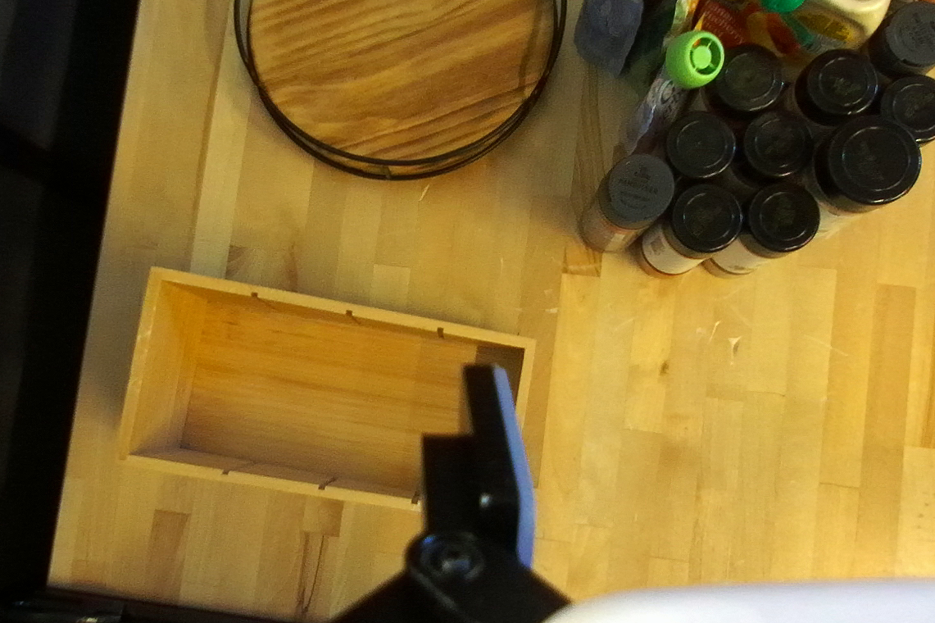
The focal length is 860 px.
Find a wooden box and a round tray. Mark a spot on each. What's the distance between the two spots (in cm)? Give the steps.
Wooden box: at (294, 386), depth: about 63.9 cm
Round tray: at (398, 2), depth: about 64.2 cm
Gap across the image: about 29.7 cm
Depth gap = 64.2 - 63.9 = 0.3 cm
Straight-line distance = sqrt(gap across the image^2 + depth gap^2) = sqrt(29.7^2 + 0.3^2) = 29.7 cm
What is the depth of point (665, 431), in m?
0.625
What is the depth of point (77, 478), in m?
0.652
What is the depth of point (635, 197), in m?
0.535
